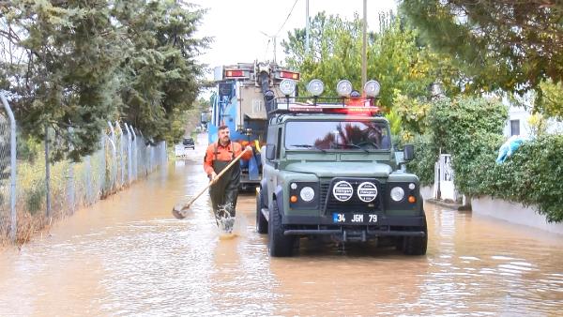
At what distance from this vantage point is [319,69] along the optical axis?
29.7 meters

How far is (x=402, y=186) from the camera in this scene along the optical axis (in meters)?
10.0

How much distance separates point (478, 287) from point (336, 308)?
1.88m

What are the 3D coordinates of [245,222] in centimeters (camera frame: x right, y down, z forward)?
(-68, 121, 1502)

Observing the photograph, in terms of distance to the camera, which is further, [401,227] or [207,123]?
[207,123]

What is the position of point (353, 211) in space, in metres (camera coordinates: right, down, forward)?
(0.89, 0.66, 9.90)

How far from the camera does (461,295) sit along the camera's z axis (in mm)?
8031

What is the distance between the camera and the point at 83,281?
8883mm

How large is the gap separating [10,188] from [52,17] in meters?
2.73

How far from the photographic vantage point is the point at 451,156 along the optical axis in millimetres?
17438

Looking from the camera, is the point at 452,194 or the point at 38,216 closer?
the point at 38,216

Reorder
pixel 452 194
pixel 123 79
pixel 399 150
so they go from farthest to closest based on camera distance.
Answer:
1. pixel 123 79
2. pixel 452 194
3. pixel 399 150

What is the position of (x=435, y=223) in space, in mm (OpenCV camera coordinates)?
(2861, 1209, 14758)

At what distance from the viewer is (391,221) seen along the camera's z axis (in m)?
9.99

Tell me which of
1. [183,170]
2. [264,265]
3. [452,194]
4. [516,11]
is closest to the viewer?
[516,11]

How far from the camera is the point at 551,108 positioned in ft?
36.7

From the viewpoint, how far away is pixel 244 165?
20.5m

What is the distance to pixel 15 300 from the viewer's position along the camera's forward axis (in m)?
7.91

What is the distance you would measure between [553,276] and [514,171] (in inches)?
188

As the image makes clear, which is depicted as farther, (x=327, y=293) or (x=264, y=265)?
(x=264, y=265)

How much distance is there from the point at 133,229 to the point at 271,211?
4463 mm

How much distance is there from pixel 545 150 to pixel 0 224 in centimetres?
821

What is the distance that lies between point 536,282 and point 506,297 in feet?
3.36
